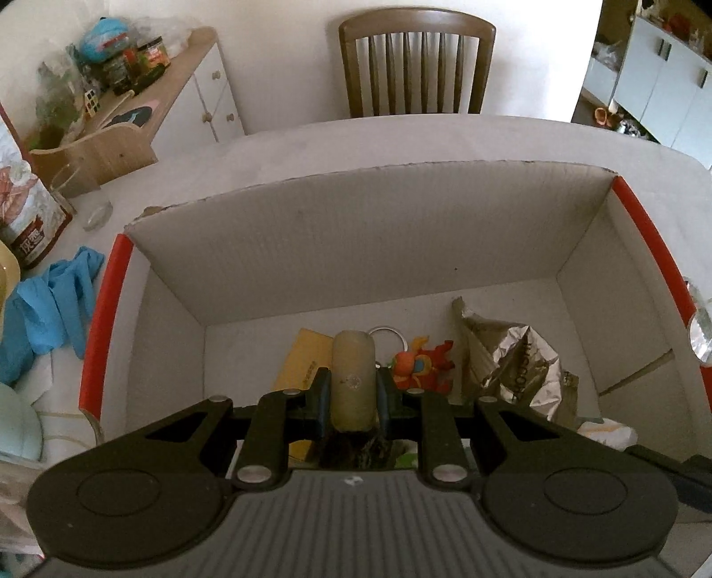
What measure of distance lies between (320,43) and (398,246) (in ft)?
2.921

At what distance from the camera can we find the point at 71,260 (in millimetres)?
253

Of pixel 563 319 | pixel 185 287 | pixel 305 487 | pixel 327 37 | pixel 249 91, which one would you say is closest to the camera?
pixel 305 487

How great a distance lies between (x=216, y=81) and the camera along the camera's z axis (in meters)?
0.646

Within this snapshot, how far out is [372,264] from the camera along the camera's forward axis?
191mm

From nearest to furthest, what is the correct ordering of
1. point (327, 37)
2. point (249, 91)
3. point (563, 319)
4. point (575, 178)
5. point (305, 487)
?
point (305, 487)
point (575, 178)
point (563, 319)
point (327, 37)
point (249, 91)

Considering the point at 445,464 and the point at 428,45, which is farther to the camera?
the point at 428,45

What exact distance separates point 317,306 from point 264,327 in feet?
0.128

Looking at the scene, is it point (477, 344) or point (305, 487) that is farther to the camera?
point (477, 344)

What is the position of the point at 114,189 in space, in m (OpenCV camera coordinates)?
(-0.309, -0.138, 0.334)

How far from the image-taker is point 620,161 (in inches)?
12.11

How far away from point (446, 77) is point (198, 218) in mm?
975

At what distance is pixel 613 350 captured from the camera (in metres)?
0.159

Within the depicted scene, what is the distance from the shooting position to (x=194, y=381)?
18.8 cm

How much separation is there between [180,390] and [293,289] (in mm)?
92

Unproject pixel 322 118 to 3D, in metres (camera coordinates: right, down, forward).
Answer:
(-0.096, -0.570, 0.958)

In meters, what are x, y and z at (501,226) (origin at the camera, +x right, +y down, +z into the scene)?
(0.084, -0.039, 0.172)

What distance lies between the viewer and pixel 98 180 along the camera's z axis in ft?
1.133

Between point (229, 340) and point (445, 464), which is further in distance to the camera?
point (229, 340)

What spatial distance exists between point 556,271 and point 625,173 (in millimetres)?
248

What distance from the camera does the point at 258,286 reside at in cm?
19.3

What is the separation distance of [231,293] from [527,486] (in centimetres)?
18.5

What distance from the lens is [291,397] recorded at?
0.100 metres
